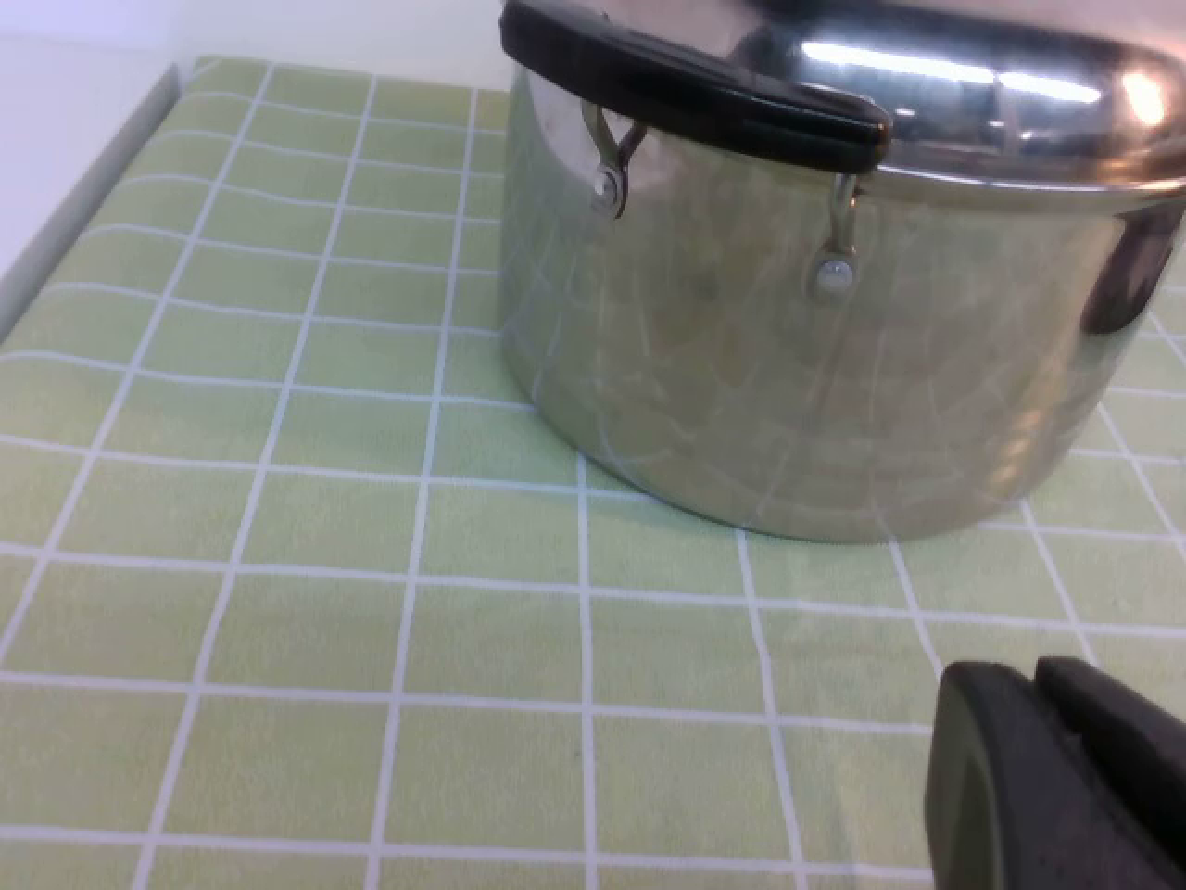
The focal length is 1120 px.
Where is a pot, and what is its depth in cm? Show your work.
Position in the image: (816, 390)
Opposite edges: (501, 271), (1162, 271)
Size in the image = 1162 − 501 = 661 px
Actual size ≈ 18.6 cm
Distance = focal length × actual size ÷ size in the image = 1120 × 18.6 ÷ 661 = 31.5 cm
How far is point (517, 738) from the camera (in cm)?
28.3
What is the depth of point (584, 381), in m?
0.333
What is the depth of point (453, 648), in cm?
30.3
